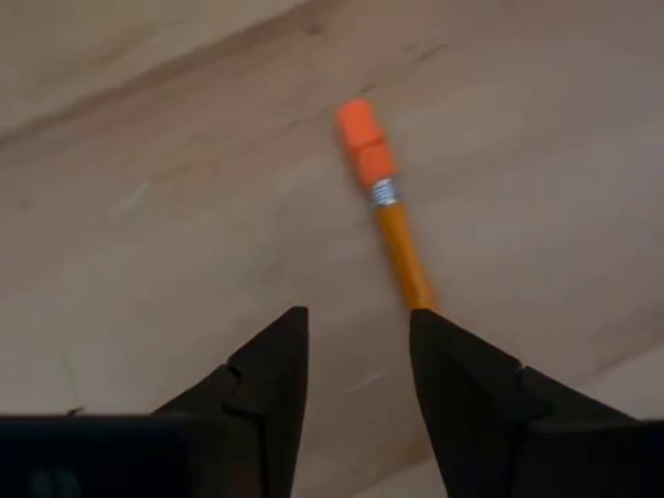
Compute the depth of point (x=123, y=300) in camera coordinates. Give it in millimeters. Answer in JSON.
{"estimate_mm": 133}

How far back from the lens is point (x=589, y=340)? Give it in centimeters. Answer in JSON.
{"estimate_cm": 14.0}

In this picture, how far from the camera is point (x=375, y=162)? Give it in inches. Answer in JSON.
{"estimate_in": 5.4}

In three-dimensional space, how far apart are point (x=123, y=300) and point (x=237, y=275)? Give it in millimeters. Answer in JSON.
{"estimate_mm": 35}

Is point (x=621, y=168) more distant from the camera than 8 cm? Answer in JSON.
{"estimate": true}

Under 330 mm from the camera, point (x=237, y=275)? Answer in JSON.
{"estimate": true}

